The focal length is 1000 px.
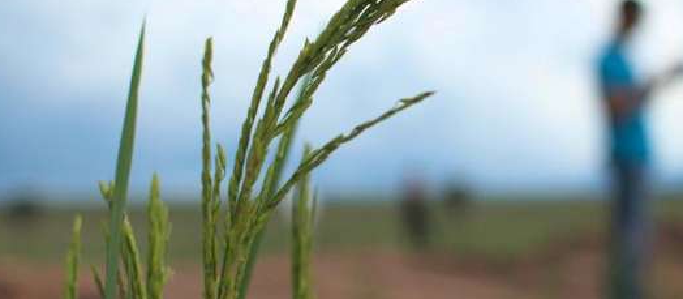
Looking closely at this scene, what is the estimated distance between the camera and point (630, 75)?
5785 mm

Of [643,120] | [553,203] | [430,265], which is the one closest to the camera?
[643,120]

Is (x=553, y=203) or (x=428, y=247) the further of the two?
(x=553, y=203)

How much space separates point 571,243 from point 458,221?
10.2m

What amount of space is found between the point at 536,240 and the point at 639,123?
25.7 ft

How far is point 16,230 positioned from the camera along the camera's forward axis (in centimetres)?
2481

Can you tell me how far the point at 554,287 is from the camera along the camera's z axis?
11.6 feet

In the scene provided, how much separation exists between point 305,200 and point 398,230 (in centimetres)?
2152

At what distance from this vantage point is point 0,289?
5886 millimetres

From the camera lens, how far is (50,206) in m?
42.2

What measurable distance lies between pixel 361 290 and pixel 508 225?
17969mm

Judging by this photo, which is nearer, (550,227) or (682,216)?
(682,216)

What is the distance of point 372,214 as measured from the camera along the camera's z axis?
3098cm

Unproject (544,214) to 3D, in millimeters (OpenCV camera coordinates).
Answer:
(5389, 1732, 26349)

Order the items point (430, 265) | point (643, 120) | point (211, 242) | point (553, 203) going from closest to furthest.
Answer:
point (211, 242)
point (643, 120)
point (430, 265)
point (553, 203)

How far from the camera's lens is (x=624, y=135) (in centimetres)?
582

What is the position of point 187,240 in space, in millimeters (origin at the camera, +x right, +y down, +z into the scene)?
(-2481, 1469, 16176)

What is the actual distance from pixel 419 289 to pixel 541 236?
286 inches

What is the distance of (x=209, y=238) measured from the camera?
67 centimetres

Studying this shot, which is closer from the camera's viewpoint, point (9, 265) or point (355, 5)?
point (355, 5)

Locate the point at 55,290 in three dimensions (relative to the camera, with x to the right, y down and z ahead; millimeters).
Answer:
(-1726, 851, 6101)

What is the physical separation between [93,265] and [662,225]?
1188 centimetres

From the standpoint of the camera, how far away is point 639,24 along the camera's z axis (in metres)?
5.98
